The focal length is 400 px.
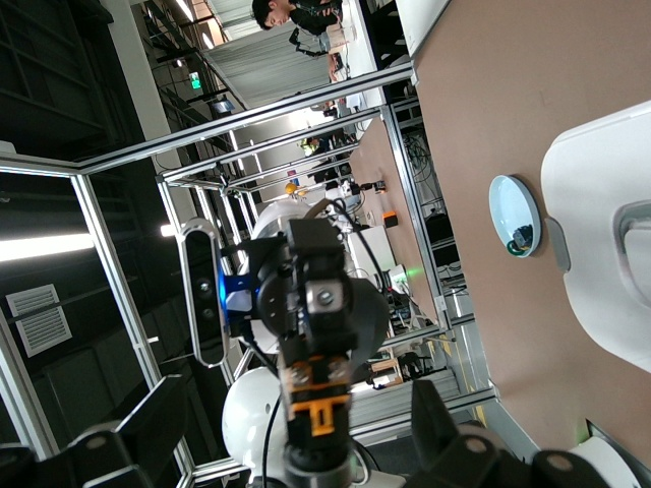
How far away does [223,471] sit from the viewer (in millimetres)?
1421

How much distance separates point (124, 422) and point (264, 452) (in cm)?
44.5

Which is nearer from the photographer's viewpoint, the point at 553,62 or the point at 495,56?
the point at 553,62

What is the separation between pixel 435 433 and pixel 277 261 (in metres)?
0.213

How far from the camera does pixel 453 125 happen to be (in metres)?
1.081

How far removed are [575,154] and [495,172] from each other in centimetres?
55.6

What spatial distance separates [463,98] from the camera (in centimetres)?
97.1

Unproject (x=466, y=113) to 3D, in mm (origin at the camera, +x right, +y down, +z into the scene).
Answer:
(344, -329, 975)

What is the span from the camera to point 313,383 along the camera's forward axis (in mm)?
238

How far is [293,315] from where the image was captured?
0.300 m

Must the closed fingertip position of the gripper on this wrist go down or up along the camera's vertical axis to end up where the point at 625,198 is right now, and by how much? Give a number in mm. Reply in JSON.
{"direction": "up", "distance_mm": 100}

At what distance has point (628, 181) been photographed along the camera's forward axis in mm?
324

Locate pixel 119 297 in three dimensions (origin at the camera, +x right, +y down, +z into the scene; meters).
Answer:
(-0.737, 0.183, 1.382)

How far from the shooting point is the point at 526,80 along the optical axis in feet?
2.253

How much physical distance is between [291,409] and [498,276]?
3.128 feet

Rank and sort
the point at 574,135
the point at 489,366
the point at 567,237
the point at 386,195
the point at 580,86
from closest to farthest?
the point at 574,135 < the point at 567,237 < the point at 580,86 < the point at 489,366 < the point at 386,195

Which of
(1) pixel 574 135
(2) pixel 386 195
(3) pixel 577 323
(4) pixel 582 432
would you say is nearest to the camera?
(1) pixel 574 135

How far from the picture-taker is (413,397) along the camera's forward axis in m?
0.142

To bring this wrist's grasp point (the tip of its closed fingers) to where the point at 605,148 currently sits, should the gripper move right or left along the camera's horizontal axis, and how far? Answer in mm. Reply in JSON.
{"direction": "right", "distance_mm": 251}

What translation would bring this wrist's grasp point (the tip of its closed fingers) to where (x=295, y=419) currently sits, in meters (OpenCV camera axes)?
(-0.009, 0.047, 0.077)

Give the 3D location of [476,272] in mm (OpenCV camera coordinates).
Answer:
(471, 87, 1247)

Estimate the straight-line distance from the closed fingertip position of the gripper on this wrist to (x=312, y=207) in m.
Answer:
0.236

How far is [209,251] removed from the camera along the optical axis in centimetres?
29.2

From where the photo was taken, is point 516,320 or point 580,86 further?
point 516,320

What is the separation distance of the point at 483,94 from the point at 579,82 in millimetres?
309

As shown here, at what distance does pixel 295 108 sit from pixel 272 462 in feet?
3.778

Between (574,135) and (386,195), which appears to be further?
(386,195)
